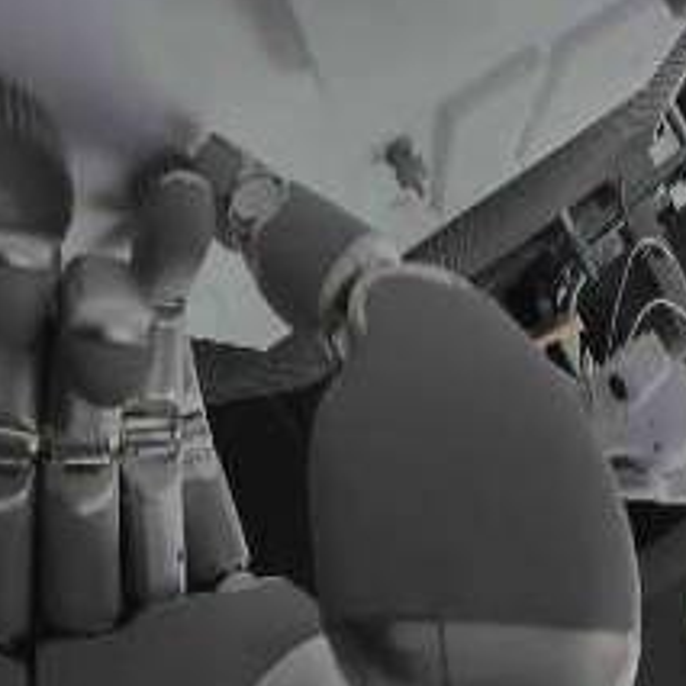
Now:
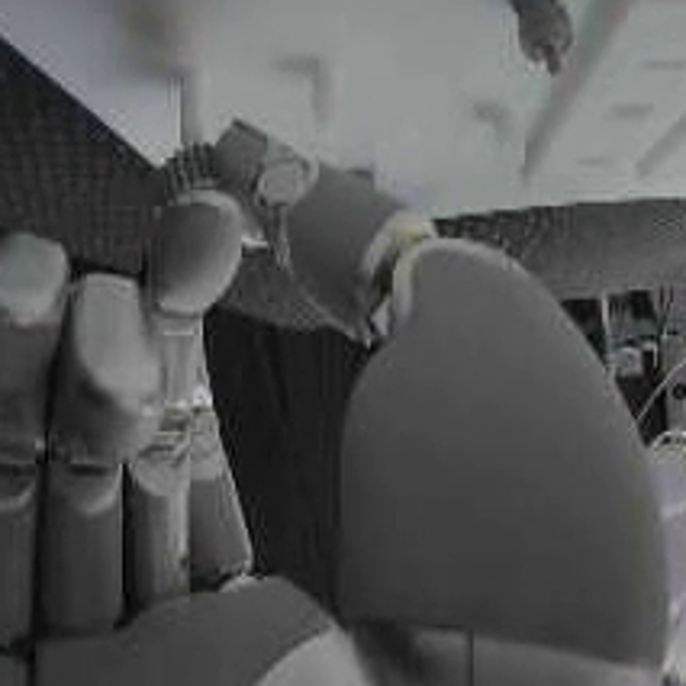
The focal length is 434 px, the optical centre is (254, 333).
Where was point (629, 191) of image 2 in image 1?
[516, 171]
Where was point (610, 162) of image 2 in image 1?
[495, 168]
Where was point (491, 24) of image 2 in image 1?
[380, 172]
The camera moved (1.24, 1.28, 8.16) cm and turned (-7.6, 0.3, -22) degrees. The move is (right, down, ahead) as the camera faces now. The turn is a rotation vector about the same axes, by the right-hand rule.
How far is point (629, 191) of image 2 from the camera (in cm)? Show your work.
Match in image 1: (516, 171)
Lens distortion: too large to triangulate
Depth ≈ 19.4 cm
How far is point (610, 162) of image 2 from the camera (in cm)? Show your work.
Match in image 1: (495, 168)
Lens distortion: too large to triangulate
Depth ≈ 16.2 cm
